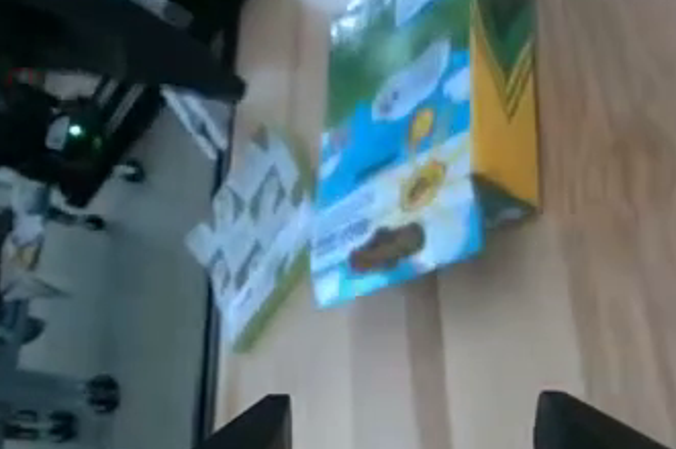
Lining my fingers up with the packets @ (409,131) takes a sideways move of 9 mm right.
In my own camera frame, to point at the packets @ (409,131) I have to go up.
